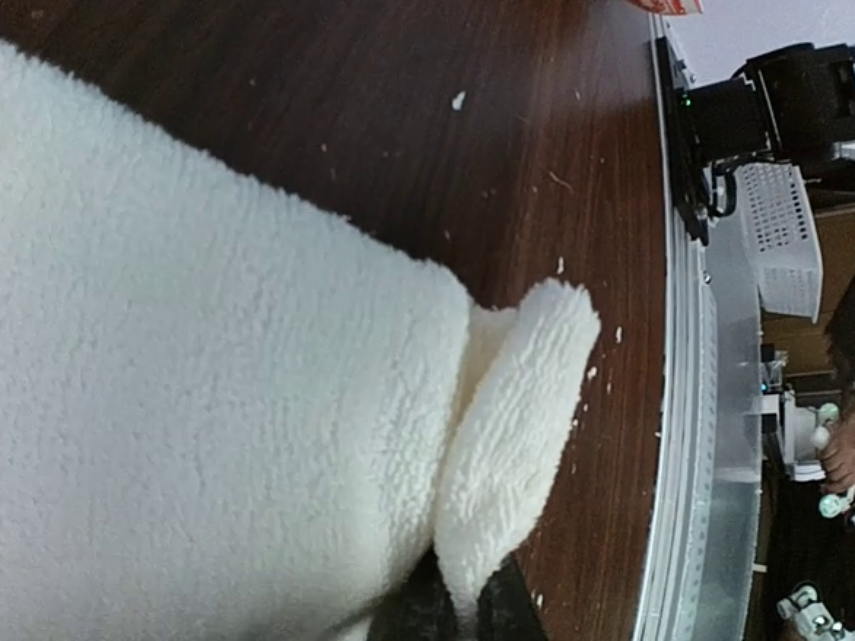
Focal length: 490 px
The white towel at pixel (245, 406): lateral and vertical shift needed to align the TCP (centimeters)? Left: 3cm, up: 5cm.
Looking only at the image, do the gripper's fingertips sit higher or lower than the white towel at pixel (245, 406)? Lower.
